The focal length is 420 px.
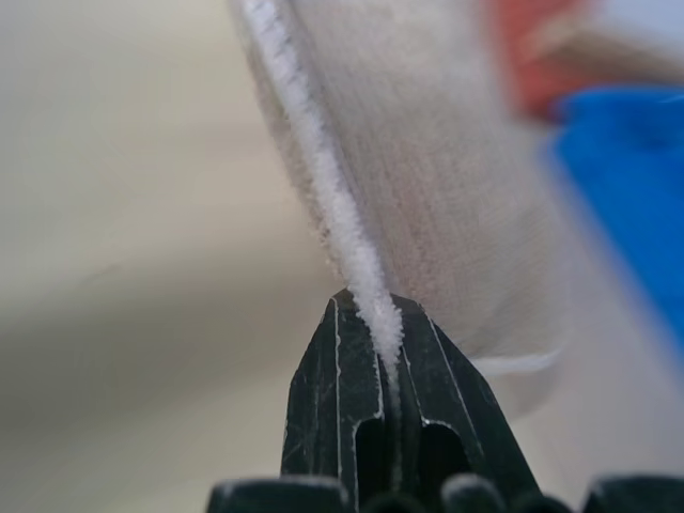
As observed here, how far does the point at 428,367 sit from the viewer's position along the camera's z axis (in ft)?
0.22

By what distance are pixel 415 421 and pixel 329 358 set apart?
1.6 centimetres

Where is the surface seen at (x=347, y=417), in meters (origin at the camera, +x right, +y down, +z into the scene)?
(0.002, 0.022, 0.058)

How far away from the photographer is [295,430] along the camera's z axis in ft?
0.20

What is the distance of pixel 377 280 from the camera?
0.08 meters

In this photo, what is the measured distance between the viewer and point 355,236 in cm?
8.0

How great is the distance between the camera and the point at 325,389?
63 mm

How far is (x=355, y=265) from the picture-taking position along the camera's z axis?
79mm

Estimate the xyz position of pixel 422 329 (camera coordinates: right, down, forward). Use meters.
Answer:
(0.015, 0.013, 0.073)

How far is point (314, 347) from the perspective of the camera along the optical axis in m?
0.07

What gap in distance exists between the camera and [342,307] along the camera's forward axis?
0.08 meters

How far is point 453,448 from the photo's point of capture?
0.189ft

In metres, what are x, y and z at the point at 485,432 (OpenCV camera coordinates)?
(0.021, 0.025, 0.058)
